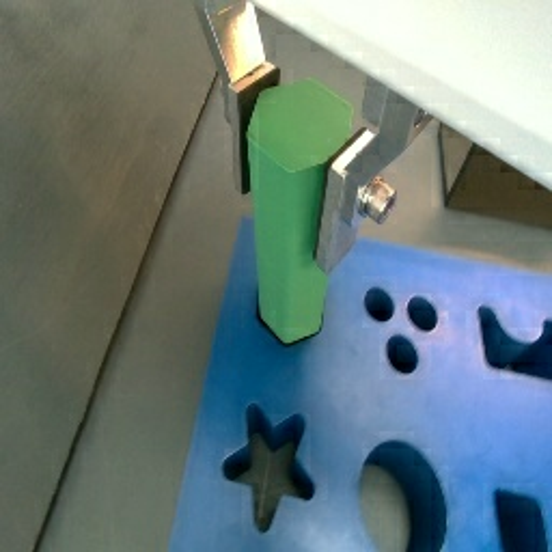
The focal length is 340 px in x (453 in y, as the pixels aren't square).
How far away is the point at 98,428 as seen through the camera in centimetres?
22.3

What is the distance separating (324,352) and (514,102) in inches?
5.71

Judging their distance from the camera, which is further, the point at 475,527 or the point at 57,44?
the point at 57,44

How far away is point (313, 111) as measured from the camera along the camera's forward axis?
13.4 centimetres

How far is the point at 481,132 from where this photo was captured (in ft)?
0.21

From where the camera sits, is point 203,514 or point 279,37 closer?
point 203,514

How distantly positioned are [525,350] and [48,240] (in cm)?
30.5

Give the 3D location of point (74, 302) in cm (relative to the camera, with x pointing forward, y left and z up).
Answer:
(22.5, 13.1, -1.2)

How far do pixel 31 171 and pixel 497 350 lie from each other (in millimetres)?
312

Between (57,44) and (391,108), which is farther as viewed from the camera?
(57,44)

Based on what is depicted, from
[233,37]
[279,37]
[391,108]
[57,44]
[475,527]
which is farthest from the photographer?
[279,37]

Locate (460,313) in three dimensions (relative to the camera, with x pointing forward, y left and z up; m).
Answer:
(0.206, -0.117, -0.016)

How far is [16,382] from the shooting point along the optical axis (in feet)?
0.63

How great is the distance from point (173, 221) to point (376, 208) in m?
0.22

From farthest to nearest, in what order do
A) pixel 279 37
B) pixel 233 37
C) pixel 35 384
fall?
pixel 279 37
pixel 35 384
pixel 233 37

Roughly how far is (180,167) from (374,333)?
0.718 feet

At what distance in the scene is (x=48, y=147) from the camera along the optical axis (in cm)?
22.8

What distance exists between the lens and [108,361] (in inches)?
9.54

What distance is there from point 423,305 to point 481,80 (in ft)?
0.54

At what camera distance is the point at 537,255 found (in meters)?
0.29

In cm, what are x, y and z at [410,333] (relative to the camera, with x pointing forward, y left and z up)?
(20.0, -8.4, -2.4)

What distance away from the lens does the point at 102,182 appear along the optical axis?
0.25m

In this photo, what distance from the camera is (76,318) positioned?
0.22 m
